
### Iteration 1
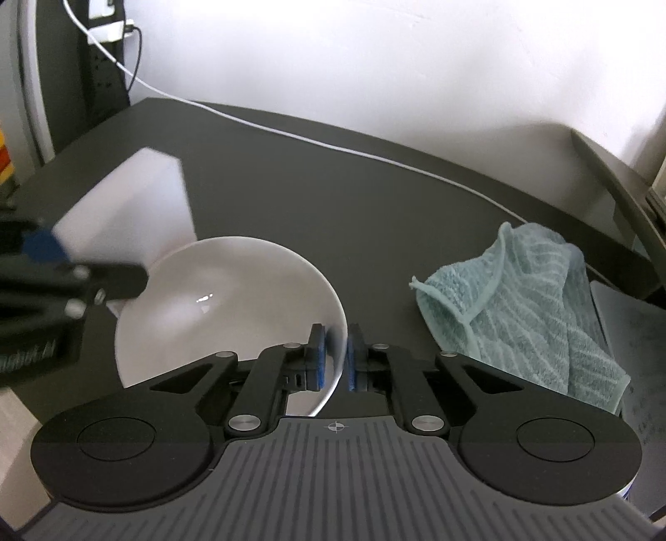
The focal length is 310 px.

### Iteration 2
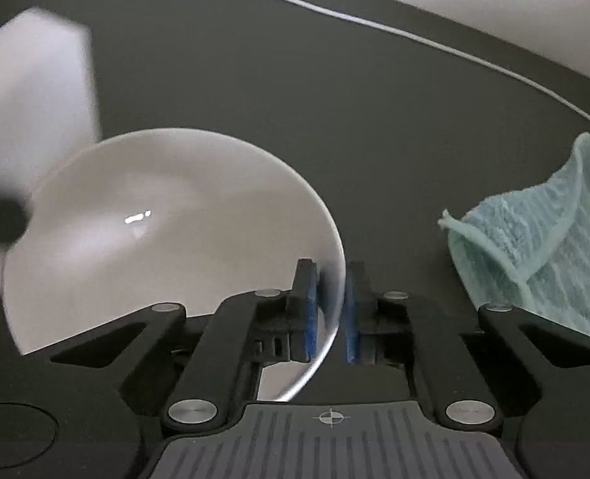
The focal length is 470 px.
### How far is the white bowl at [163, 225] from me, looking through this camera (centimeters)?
16.9

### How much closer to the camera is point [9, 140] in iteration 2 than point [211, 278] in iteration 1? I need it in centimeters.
3.5

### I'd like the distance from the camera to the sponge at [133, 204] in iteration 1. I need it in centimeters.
11.8

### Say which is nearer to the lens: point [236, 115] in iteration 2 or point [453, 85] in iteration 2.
point [236, 115] in iteration 2

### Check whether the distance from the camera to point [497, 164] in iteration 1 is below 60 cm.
Yes

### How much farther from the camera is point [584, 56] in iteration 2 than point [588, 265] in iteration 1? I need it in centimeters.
4.7

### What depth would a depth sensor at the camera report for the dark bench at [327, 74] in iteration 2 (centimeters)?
30.5

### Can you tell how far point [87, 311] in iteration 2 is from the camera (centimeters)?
14.8

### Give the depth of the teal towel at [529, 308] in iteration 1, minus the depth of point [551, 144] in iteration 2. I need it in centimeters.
-6.5

